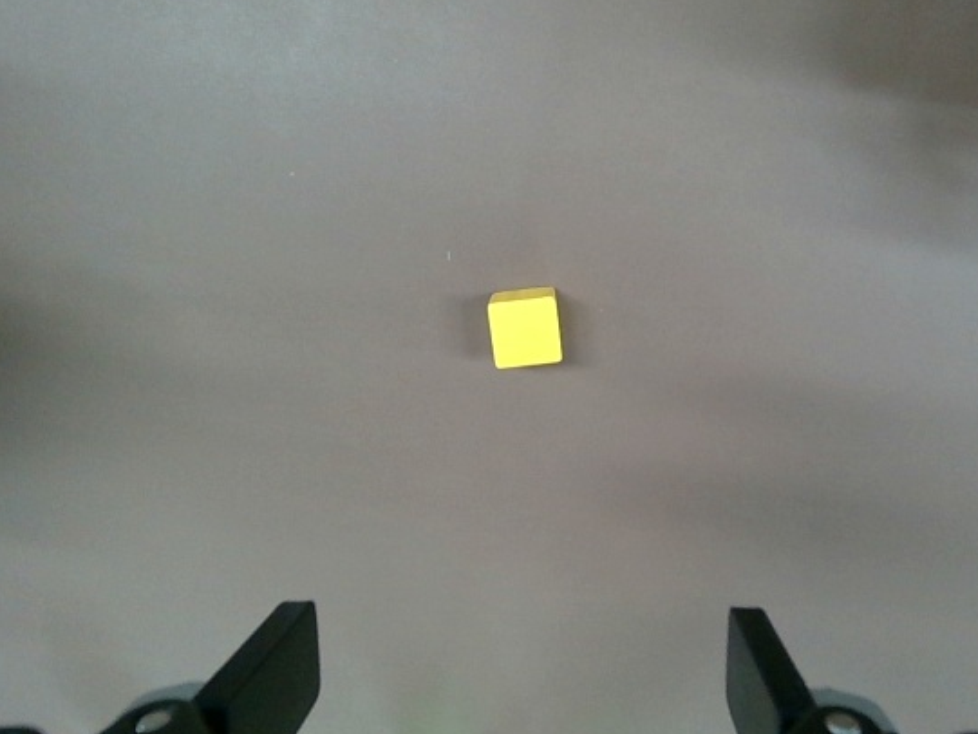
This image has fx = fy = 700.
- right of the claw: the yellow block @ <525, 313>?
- No.
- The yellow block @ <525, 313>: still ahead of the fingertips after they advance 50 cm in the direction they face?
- No.
